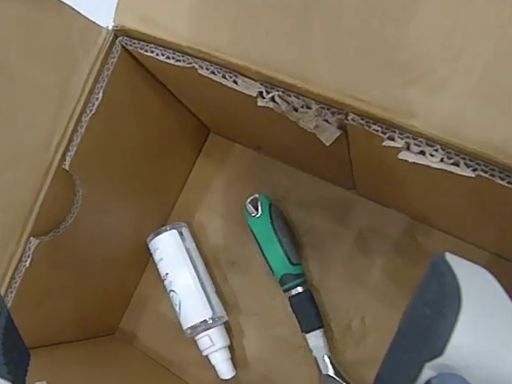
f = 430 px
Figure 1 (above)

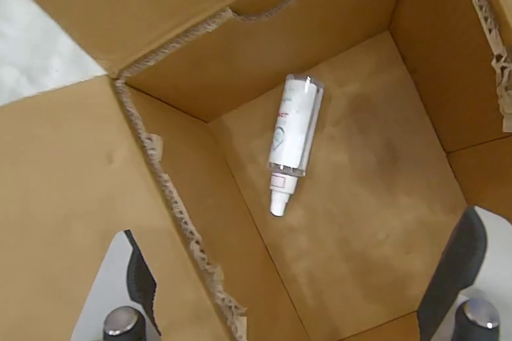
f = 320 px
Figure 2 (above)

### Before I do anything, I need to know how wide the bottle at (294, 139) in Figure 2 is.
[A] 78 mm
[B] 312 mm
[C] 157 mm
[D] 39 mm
[D]

